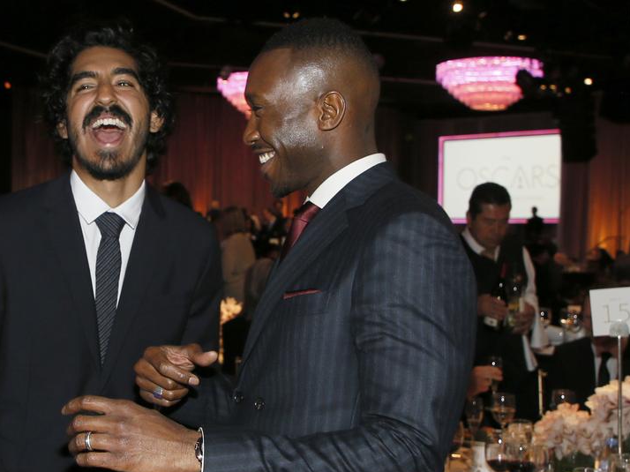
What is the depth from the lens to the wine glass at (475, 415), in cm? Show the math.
Edges: (476, 396), (471, 439)
Real size parallel to the image plane ~ 15.9 cm
Size in the image = sqrt((476 - 471)**2 + (439 - 396)**2) = 43 px
Focal length ~ 960 px
Depth = focal length * real size / size in the image = 960 * 15.9 / 43 = 355.0 cm
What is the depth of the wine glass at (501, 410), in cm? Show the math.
Edges: (503, 392), (503, 428)
Real size parallel to the image plane ~ 13.2 cm
Size in the image = 428 - 392 = 36 px
Depth = focal length * real size / size in the image = 960 * 13.2 / 36 = 352.0 cm
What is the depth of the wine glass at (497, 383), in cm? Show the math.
Edges: (495, 355), (497, 391)
Real size parallel to the image plane ~ 14.7 cm
Size in the image = sqrt((497 - 495)**2 + (391 - 355)**2) = 36 px
Depth = focal length * real size / size in the image = 960 * 14.7 / 36 = 392.0 cm
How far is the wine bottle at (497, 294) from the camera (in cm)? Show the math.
Edges: (497, 265), (495, 327)
Real size parallel to the image plane ~ 31.8 cm
Size in the image = sqrt((497 - 495)**2 + (327 - 265)**2) = 62 px
Depth = focal length * real size / size in the image = 960 * 31.8 / 62 = 492.4 cm
